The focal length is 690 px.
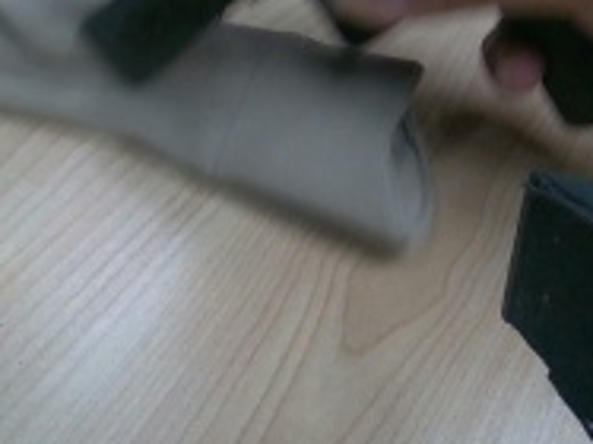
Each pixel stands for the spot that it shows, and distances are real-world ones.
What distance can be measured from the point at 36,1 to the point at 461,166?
0.142m

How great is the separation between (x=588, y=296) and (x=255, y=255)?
10.8 centimetres

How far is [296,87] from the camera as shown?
0.197 metres

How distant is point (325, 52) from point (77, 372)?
4.48 inches

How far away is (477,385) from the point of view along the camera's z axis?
169 mm

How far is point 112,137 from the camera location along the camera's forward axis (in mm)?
206

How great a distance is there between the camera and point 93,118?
207 mm

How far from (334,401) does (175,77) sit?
0.103 metres

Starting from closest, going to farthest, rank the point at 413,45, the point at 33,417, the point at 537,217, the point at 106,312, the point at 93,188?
the point at 537,217 < the point at 33,417 < the point at 106,312 < the point at 93,188 < the point at 413,45

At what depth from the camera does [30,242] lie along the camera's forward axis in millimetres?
173

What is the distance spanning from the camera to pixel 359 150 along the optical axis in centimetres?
19.2

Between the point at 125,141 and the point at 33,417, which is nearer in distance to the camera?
the point at 33,417

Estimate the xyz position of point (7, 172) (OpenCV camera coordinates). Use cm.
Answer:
(-8.4, -1.4, 18.8)

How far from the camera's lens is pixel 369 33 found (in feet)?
0.622

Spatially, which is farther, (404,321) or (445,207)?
(445,207)

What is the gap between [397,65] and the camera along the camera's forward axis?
203 millimetres

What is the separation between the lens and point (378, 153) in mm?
191

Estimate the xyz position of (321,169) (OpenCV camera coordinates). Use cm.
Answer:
(0.6, -1.5, 19.3)

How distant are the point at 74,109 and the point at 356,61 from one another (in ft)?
0.286

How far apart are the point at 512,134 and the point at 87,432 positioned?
16.8cm

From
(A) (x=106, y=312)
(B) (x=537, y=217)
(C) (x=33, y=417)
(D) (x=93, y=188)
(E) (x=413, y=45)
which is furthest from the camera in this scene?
(E) (x=413, y=45)

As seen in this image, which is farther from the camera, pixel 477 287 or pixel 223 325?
pixel 477 287

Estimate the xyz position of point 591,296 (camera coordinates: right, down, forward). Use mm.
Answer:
(33, 8, 85)
